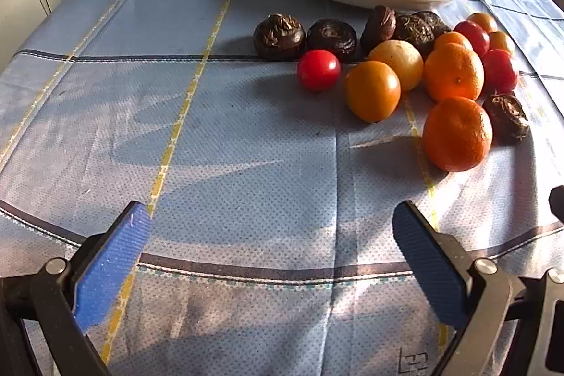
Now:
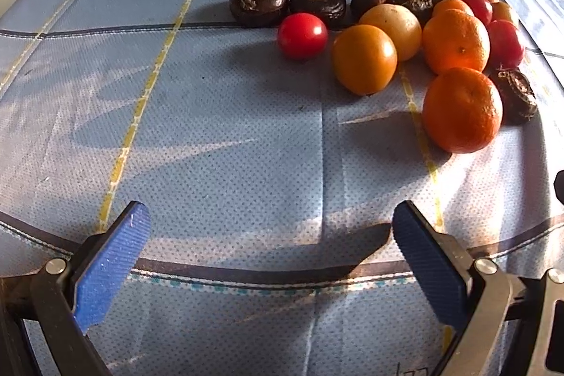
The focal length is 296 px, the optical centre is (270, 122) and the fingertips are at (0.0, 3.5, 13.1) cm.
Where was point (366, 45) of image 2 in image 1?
[373, 80]
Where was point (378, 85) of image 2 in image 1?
[384, 114]
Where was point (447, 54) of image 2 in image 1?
[445, 84]
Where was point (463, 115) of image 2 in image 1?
[457, 139]
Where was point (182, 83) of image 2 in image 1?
[214, 110]
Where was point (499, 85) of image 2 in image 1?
[492, 110]
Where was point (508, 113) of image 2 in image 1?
[501, 135]
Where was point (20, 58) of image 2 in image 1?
[53, 78]
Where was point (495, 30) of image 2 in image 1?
[490, 59]
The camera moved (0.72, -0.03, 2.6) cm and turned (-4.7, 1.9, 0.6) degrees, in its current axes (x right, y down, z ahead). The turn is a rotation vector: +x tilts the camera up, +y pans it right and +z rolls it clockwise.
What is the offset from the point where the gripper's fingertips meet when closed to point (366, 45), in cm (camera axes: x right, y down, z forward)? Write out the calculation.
Same point in image 1: (373, 80)
Lens distortion: small
Without the rotation = (373, 80) rotated by (4.7, -1.9, -0.6) degrees = (363, 54)
Disparity in y = 54 − 45 = 9 px, too small to triangulate
Depth ≈ 14.2 cm
Right of the camera ≈ 4.9 cm
Down from the camera ≈ -3.9 cm
From the fingertips = (right, down, depth) − fingertips = (4.9, -3.9, 14.2) − (0.0, 3.5, 13.1) = (4.9, -7.4, 1.1) cm
Between the fingers? no
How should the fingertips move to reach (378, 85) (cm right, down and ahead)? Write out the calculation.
Same point in image 1: (384, 114)
Lens distortion: small
Without the rotation = (384, 114) rotated by (4.7, -1.9, -0.6) degrees = (373, 89)
Disparity in x = 373 − 378 = -5 px, too small to triangulate
Depth ≈ 14.9 cm
Right of the camera ≈ 5.7 cm
Down from the camera ≈ -1.9 cm
From the fingertips = (right, down, depth) − fingertips = (5.7, -1.9, 14.9) − (0.0, 3.5, 13.1) = (5.7, -5.4, 1.8) cm
Between the fingers? no
